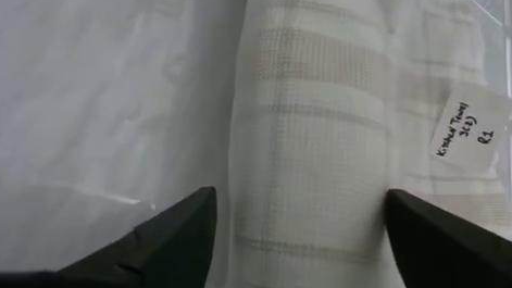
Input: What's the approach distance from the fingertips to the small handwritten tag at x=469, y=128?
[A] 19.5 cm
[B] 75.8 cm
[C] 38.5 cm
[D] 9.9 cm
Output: [D] 9.9 cm
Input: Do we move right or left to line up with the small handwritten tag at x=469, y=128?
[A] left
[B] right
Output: [B] right
